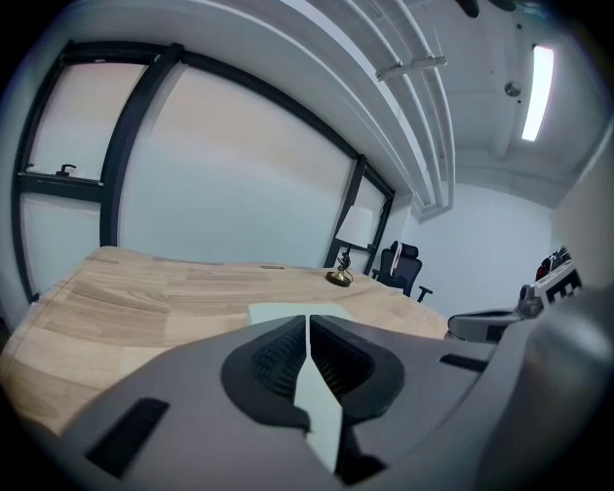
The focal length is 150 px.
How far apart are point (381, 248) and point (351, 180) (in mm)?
1051

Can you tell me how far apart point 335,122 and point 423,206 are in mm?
2360

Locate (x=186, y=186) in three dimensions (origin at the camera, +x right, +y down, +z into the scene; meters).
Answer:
(-0.651, -0.320, 0.637)

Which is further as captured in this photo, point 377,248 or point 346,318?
point 377,248

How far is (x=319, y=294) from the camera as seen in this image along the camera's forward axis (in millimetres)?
522

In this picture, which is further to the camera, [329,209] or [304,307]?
[329,209]

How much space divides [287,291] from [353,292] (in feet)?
1.04

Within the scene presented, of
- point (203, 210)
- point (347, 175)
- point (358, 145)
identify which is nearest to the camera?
point (203, 210)

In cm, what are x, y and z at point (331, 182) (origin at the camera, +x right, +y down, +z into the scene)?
(21.6, -55.0, 121.7)

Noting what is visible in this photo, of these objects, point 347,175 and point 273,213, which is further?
point 347,175

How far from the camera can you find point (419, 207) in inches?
82.66

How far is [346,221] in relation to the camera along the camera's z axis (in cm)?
64.4

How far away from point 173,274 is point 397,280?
189.3cm

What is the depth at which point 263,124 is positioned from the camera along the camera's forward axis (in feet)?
2.48

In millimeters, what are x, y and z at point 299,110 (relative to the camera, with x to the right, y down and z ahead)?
(-52, -936, 808)

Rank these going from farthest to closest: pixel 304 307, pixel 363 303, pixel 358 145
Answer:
pixel 358 145, pixel 363 303, pixel 304 307

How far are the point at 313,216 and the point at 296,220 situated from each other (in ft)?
0.53

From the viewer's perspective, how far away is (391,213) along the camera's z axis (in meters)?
1.82

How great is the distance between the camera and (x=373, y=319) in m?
0.45

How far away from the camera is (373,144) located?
39.96 inches

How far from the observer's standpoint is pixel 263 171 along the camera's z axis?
86.7cm

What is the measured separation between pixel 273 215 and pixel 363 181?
1.03 metres

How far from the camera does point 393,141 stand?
1.10 metres
